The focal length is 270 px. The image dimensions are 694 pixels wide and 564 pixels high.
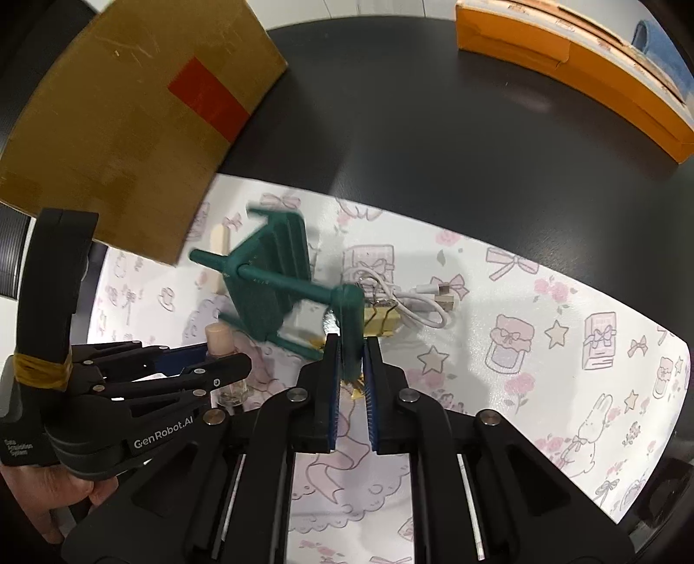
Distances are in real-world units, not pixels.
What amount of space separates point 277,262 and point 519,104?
255 millimetres

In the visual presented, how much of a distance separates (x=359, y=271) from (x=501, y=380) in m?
0.124

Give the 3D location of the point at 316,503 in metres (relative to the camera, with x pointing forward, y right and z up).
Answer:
(0.157, -0.026, -0.185)

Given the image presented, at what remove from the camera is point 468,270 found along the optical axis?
165mm

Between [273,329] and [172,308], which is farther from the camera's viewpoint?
[172,308]

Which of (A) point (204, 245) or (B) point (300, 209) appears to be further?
(A) point (204, 245)

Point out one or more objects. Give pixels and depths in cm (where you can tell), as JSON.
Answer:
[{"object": "orange box", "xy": [586, 65]}, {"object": "white USB cable", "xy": [430, 300]}, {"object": "brown cardboard box", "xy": [130, 109]}, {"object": "gold binder clip", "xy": [381, 321], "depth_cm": 16.0}, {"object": "green toy chair", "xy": [268, 278], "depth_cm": 11.8}]

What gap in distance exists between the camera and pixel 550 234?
5.97 inches

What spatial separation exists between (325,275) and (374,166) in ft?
0.310

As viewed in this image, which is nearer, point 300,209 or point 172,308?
point 300,209

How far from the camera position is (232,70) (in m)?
0.198

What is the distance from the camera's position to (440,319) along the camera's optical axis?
0.539ft

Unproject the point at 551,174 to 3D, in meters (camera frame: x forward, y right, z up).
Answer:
(0.158, 0.163, 0.081)

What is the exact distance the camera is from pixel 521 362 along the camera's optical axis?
14.3cm

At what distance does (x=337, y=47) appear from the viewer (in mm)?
254

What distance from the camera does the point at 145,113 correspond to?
0.143 metres

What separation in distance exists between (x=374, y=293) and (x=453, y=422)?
0.377 feet

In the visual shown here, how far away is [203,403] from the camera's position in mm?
99
